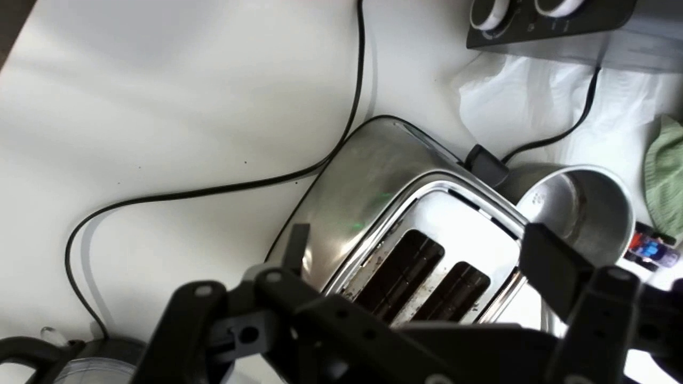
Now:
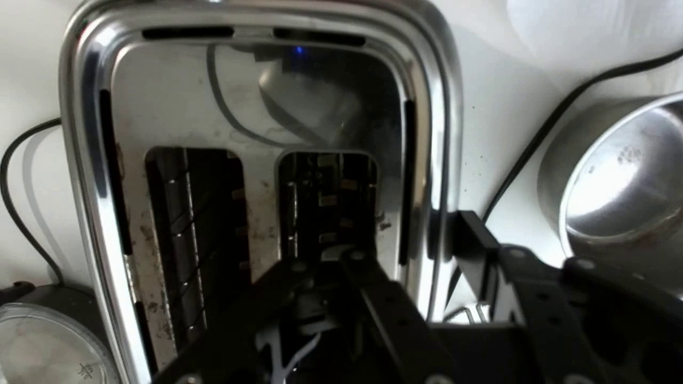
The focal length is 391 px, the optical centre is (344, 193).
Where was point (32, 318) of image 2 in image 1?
[94, 369]
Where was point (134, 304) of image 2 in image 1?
hidden
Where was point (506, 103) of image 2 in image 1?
hidden
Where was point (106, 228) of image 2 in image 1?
hidden
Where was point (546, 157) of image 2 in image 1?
hidden
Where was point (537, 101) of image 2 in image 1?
hidden
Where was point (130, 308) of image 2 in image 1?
hidden
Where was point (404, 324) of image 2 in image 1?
on the gripper
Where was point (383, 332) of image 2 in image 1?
on the gripper
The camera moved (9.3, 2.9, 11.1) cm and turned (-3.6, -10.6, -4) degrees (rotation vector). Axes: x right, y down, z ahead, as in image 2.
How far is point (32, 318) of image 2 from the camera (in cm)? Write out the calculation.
Same point in image 1: (94, 369)
Lens distortion: small
With the camera's turn undone = (94, 369) rotated by (3.6, 10.6, 4) degrees = (181, 312)
Parallax in x = 181 - 32 = 149 px
Pixels from centre = 181 - 344 = -163 px
Depth = (focal length × move right - pixels from centre × move ahead) / parallax = (391 × 9.3 - (-163) × 11.1) / 149 = (3636.3 - (-1809.3)) / 149 = 5445.6 / 149 = 36.5 cm
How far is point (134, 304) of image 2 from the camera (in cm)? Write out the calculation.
Same point in image 1: hidden, so can't triangulate
Depth ≈ 15.8 cm
